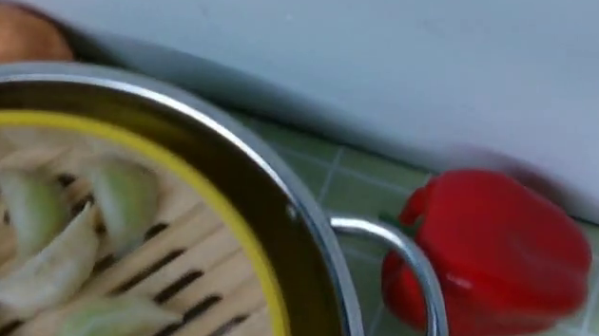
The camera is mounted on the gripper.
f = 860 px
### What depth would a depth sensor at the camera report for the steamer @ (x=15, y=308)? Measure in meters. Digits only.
0.310

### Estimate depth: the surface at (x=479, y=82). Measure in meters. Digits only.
0.330

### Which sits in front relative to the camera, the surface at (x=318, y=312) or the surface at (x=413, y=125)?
surface at (x=318, y=312)

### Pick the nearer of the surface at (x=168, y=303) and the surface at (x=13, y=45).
surface at (x=168, y=303)

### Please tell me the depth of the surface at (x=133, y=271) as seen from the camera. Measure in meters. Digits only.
0.309

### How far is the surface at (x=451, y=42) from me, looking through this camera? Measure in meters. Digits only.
0.309

